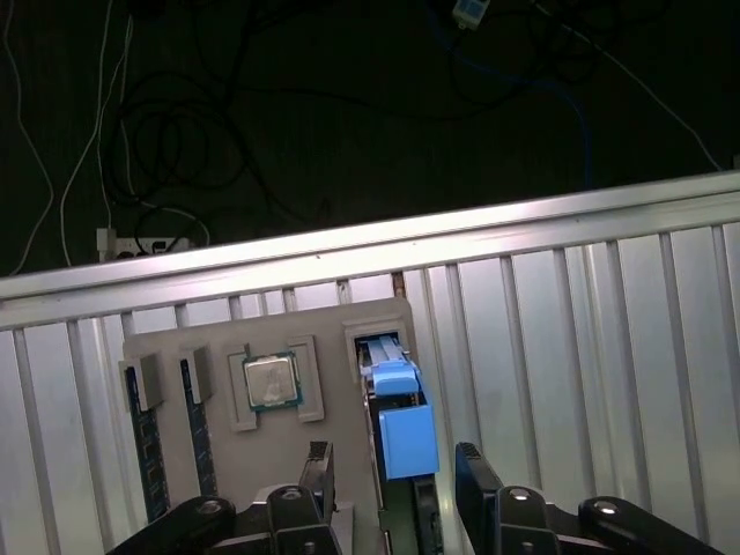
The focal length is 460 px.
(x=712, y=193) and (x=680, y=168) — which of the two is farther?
(x=680, y=168)

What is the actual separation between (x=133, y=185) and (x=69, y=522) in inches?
40.25

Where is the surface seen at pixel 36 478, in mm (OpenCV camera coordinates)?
(-246, 143, 333)

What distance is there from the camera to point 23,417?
0.332 meters

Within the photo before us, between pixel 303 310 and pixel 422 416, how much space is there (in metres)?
0.171

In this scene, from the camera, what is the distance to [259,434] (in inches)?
12.88

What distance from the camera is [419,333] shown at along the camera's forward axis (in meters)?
0.337

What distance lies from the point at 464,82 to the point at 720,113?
68.6 centimetres

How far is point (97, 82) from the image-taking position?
46.40 inches

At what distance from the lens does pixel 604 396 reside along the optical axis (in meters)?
0.339

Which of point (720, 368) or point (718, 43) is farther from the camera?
point (718, 43)

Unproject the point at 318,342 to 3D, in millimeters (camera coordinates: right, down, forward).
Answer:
(-37, 42, 327)

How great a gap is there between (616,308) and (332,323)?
0.211 metres

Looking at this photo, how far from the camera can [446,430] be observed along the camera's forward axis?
13.33 inches

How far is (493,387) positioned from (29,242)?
4.262 feet

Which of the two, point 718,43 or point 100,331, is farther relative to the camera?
point 718,43

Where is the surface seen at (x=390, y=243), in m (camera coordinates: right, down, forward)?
(0.015, -0.029, 0.336)

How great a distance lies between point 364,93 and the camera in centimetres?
117.4

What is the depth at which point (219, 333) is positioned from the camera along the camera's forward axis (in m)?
0.326

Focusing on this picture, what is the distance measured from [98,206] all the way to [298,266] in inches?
42.51

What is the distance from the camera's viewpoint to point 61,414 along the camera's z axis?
0.332m
